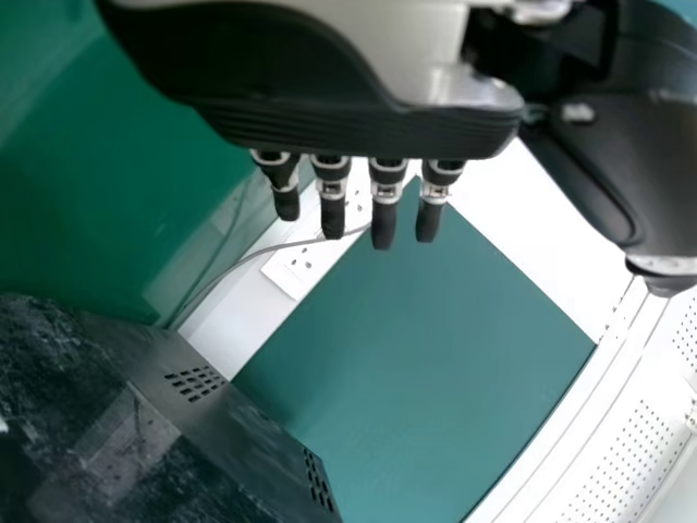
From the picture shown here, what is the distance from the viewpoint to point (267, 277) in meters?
0.645

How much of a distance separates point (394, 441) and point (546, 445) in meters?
0.289

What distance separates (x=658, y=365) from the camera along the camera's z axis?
74.2cm

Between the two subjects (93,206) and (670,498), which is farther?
(670,498)

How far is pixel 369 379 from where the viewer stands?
0.665 metres

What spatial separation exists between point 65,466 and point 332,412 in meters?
0.559

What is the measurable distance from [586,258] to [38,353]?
0.827 metres

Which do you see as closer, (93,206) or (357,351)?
(93,206)

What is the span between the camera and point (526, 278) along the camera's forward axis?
0.725 m

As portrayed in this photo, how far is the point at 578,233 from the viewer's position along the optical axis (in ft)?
2.460

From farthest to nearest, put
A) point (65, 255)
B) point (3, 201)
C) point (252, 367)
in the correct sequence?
point (252, 367) > point (65, 255) > point (3, 201)

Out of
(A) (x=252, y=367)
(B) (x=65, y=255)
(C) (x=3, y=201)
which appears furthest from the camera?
(A) (x=252, y=367)

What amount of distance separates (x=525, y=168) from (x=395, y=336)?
387 millimetres

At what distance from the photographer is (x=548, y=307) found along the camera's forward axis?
725 millimetres

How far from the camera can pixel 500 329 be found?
0.707m

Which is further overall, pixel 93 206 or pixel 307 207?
pixel 307 207

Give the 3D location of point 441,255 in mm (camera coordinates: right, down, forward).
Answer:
(139, 9, 705)

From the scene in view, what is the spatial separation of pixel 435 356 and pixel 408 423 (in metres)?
0.119

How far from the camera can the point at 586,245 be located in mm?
750

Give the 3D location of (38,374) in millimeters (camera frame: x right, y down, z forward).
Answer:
(-146, 57, 157)

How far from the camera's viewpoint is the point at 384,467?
65.3 centimetres

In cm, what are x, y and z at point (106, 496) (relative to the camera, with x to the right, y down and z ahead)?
(-9.7, 9.5, 13.0)

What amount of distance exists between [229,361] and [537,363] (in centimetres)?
52.6
